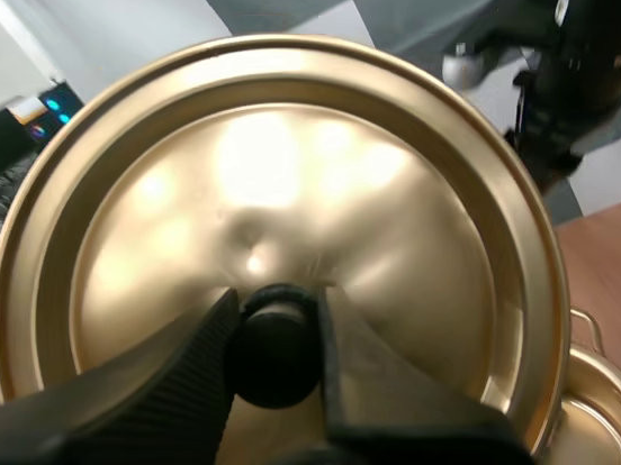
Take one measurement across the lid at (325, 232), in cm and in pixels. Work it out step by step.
Physical span ≈ 17.2 cm
Endpoints: (14, 204), (558, 254)
Span in the image = √((558 − 14)² + (254 − 204)²) = 546 px
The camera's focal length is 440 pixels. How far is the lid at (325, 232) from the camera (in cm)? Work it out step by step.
Depth = focal length × physical span / span in the image = 440 × 17.2 / 546 = 13.9 cm
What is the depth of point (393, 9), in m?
0.52
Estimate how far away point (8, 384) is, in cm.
13.4
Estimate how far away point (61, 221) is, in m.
0.14
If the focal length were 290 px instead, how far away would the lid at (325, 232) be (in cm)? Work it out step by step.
Depth = focal length × physical span / span in the image = 290 × 17.2 / 546 = 9.1 cm
